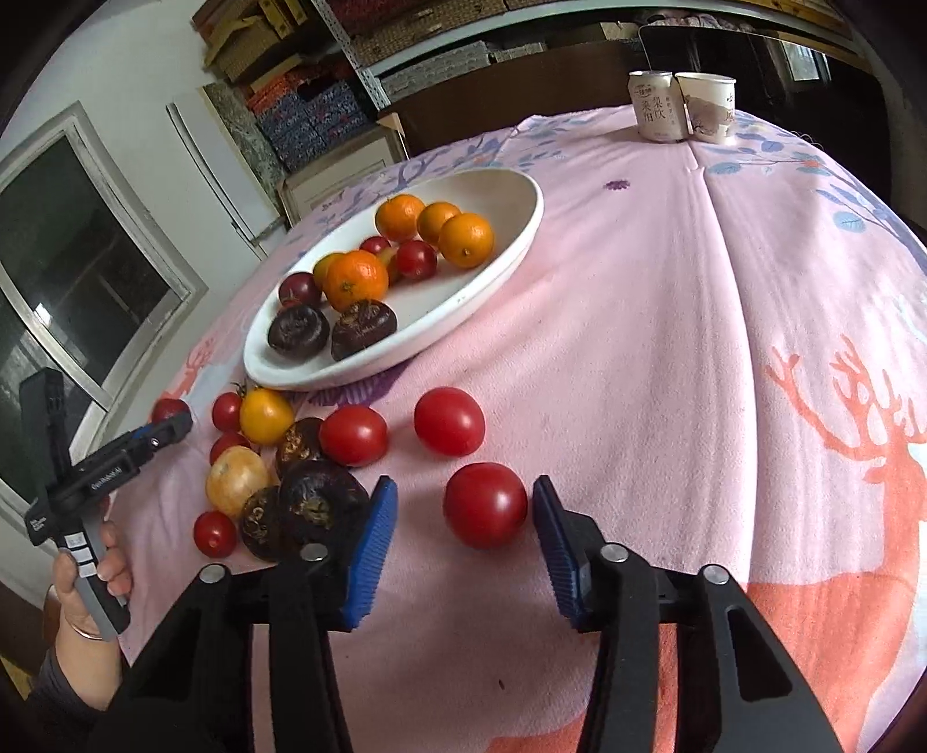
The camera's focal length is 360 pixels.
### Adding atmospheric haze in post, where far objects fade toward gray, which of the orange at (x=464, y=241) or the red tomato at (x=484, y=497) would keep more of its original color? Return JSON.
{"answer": "the red tomato"}

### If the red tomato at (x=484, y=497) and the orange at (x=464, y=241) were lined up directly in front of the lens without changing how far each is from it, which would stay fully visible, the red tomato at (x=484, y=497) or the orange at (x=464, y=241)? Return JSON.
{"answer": "the red tomato"}

